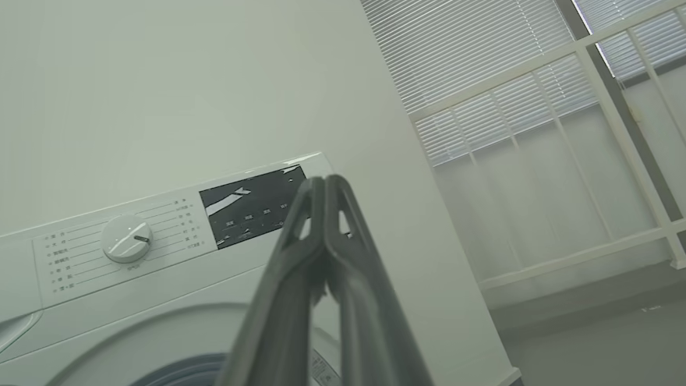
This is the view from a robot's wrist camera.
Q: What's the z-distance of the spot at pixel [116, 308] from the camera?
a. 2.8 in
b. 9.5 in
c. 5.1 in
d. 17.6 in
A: d
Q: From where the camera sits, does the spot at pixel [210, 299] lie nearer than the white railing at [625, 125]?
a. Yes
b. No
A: a
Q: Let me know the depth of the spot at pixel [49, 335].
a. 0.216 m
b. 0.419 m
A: b
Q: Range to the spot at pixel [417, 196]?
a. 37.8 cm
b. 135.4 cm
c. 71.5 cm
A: b
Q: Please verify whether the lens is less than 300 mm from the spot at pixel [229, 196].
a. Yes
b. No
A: b
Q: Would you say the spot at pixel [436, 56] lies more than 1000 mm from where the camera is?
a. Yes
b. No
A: a
